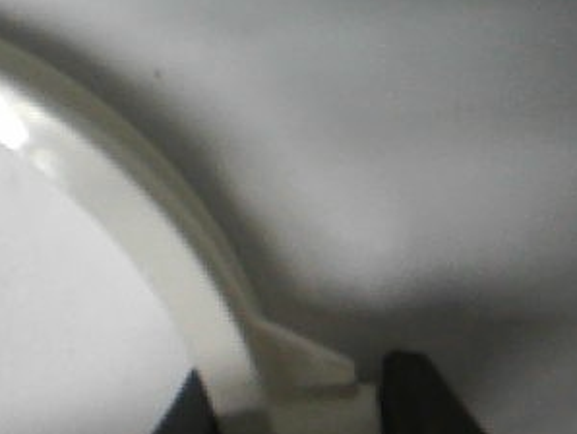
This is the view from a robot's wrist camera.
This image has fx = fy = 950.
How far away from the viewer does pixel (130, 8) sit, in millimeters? 121 millimeters.
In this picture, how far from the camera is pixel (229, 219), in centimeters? 12.6 centimeters.
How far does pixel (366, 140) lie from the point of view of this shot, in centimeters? 12.4 centimeters.
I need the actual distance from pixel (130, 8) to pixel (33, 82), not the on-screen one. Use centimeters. 2.0 centimeters.
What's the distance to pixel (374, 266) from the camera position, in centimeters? 12.7 centimeters.
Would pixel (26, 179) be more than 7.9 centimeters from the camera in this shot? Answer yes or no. Yes.
